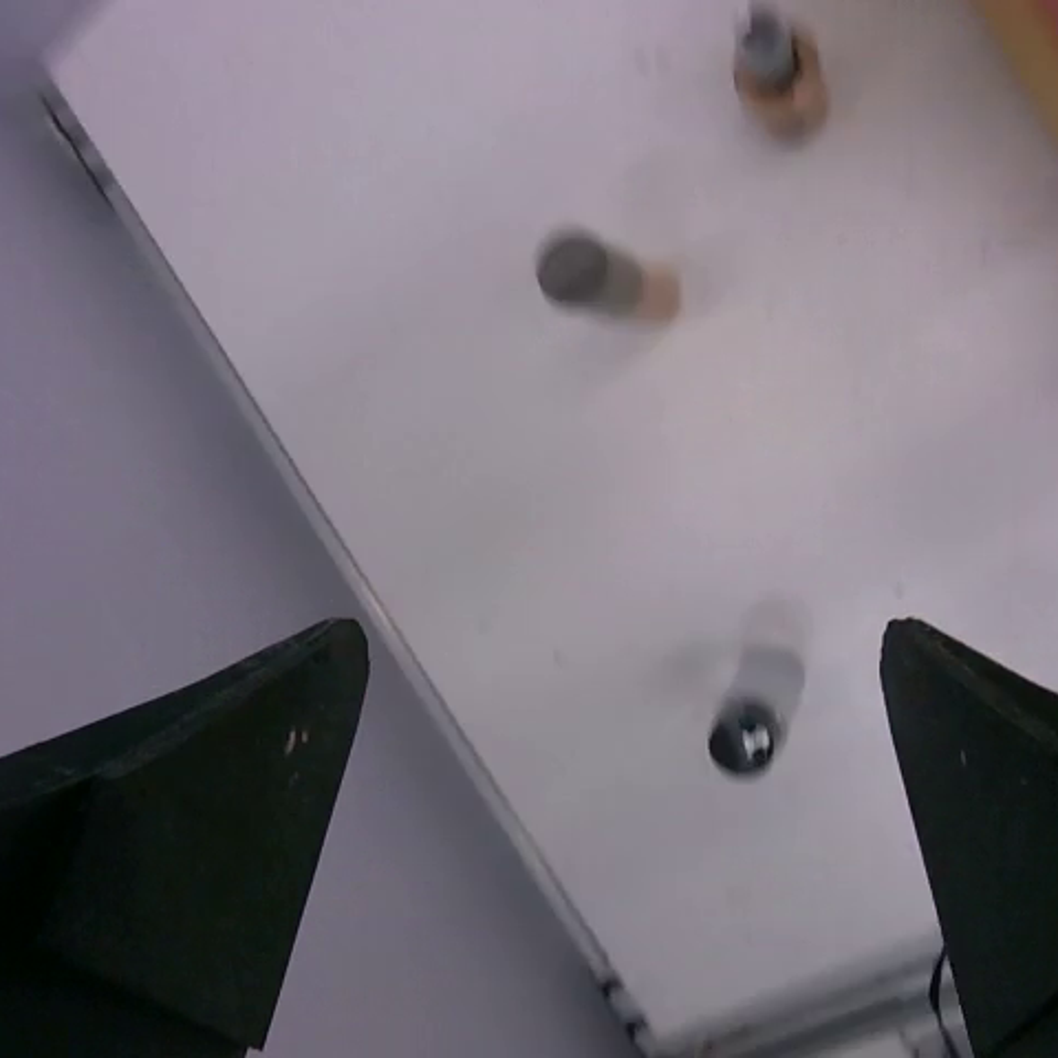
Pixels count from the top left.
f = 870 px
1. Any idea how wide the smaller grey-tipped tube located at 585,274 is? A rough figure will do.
0.03 meters
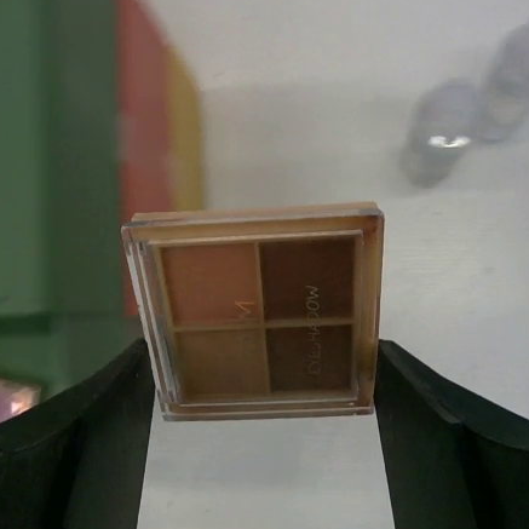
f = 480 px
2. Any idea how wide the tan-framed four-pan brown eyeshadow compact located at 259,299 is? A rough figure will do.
0.06 meters
